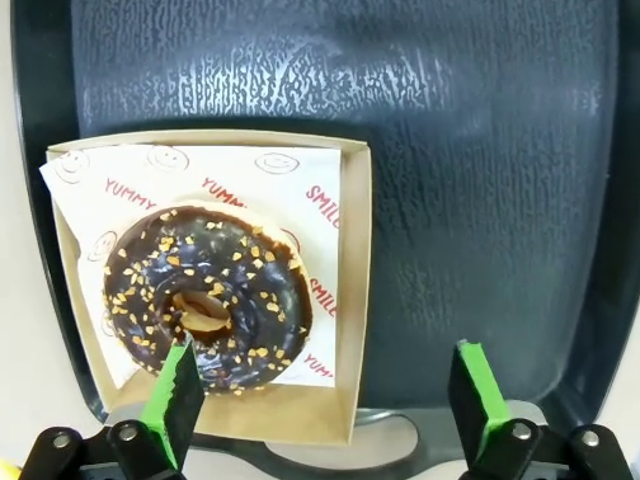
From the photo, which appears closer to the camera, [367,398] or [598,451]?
[598,451]

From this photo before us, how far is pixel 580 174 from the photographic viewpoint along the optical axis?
0.187 meters

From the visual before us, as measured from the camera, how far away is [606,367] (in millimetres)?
201

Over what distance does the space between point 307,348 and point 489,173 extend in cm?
11.2

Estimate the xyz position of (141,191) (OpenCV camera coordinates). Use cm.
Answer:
(-7.1, -1.9, 17.4)

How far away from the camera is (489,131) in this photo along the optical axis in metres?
0.183

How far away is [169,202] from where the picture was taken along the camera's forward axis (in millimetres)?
177

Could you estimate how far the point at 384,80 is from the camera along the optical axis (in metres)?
0.179

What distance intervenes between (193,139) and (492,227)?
134mm

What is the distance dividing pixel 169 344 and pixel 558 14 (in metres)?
0.221

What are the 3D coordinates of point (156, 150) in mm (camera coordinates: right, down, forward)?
(-63, -34, 168)

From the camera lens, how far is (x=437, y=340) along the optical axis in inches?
8.80

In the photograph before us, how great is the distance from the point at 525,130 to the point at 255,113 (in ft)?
0.379

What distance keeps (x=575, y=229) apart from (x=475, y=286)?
5.7 centimetres

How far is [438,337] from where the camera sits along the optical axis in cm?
22.3

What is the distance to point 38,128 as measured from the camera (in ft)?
0.582

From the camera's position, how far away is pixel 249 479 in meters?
0.281

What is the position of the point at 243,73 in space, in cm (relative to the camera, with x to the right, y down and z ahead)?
(-3.2, -6.9, 18.1)

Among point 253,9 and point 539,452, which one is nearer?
point 539,452

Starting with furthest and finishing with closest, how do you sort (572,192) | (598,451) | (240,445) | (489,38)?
1. (240,445)
2. (572,192)
3. (489,38)
4. (598,451)

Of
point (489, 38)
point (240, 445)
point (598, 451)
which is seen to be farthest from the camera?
point (240, 445)

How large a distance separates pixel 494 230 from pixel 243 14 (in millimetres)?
144

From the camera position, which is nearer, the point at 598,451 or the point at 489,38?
the point at 598,451
